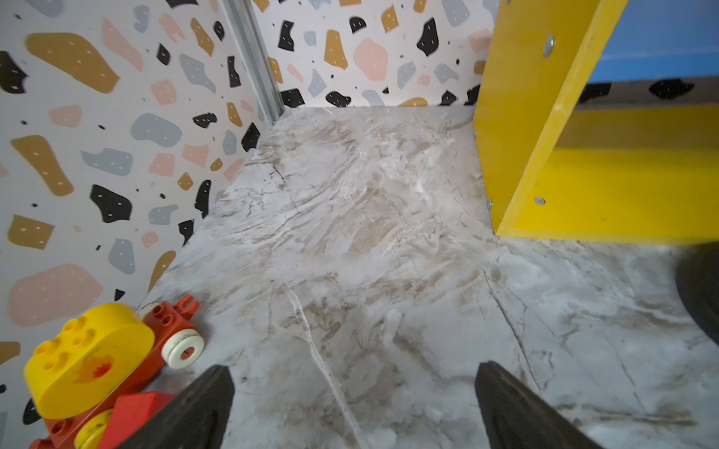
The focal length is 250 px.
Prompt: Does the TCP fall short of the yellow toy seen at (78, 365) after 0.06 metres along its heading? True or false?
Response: false

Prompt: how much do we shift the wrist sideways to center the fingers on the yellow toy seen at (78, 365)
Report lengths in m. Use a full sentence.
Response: The lateral offset of the yellow toy seen at (78, 365) from the gripper fingertips is 0.174 metres to the left.

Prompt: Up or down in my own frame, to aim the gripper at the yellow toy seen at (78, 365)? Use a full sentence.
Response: In gripper coordinates, the vertical direction toward the yellow toy seen at (78, 365) is down.

